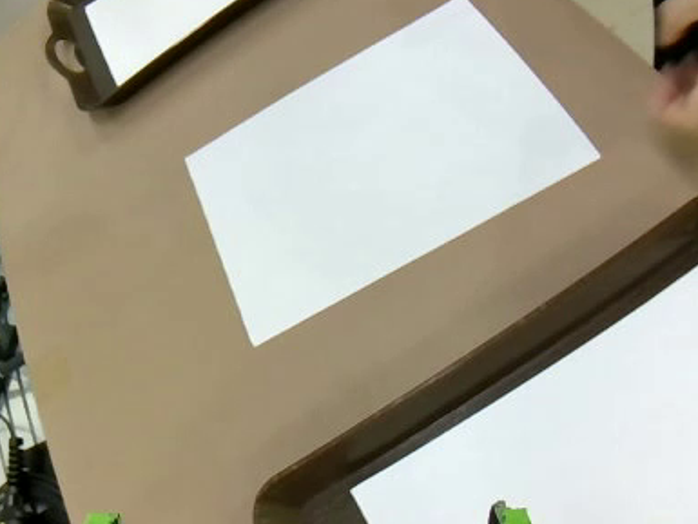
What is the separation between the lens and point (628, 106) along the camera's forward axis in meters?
0.465

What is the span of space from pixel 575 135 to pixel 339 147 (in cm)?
19.0

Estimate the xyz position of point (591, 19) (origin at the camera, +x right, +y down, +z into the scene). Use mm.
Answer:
(207, -209, 508)

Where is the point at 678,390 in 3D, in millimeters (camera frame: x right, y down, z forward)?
(207, 75, 368)

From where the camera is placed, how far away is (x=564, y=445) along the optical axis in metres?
0.380

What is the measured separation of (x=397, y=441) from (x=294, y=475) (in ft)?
0.232

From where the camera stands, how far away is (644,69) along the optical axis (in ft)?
1.550

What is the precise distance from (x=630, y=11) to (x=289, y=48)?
1.340 m

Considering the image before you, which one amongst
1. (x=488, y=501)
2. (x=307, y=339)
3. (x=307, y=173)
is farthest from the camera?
(x=307, y=173)

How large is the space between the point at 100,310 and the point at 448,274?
30.8 cm

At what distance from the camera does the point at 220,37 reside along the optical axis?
64.8 centimetres

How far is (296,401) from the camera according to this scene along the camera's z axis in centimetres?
45.8

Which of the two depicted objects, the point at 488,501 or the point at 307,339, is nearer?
the point at 488,501

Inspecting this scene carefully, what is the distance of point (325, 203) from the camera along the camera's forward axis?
517mm

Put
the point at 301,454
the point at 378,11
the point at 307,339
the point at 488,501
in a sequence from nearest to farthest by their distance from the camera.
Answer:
1. the point at 488,501
2. the point at 301,454
3. the point at 307,339
4. the point at 378,11

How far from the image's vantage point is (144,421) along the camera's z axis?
494 millimetres

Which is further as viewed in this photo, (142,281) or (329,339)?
(142,281)

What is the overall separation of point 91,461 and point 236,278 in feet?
0.642

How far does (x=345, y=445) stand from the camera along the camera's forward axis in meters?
0.407

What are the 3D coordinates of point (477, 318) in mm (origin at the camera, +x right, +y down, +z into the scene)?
(88, 37, 439)

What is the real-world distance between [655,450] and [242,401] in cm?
29.1

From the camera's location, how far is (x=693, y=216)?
39.2 cm

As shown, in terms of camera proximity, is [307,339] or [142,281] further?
[142,281]
